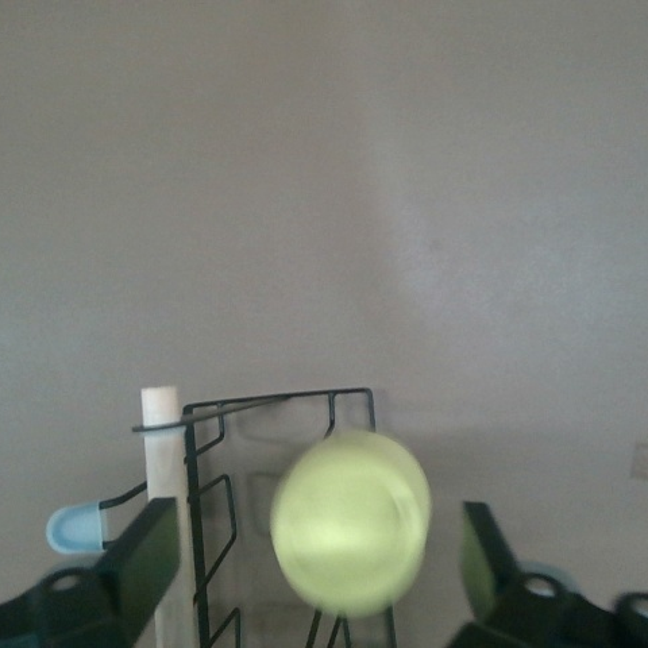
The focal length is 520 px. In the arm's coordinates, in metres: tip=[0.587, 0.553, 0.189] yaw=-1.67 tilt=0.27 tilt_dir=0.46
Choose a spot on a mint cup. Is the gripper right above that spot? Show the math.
Mint cup: pixel (350, 509)
Going straight down, the gripper lands at: (346, 488)
Error right in the picture ≈ 0.002 m
Error up in the picture ≈ -0.008 m
Picture right, in the arm's axes = (cos(yaw), sin(yaw)) = (cos(-1.67), sin(-1.67)) = (-0.099, -0.995)
Picture up, in the arm's axes = (-sin(yaw), cos(yaw)) = (0.995, -0.099)
Move = error right · picture right + error up · picture up = 0.002 · (-0.099, -0.995) + (-0.008) · (0.995, -0.099) = (-0.008, -0.001) m
New position = tip + move = (0.587, 0.553) + (-0.008, -0.001) = (0.579, 0.552) m
Length of the move = √((-0.008)² + (-0.001)²) = 0.008 m
Lined up (within 0.02 m)? 0.008 < 0.02, so yes
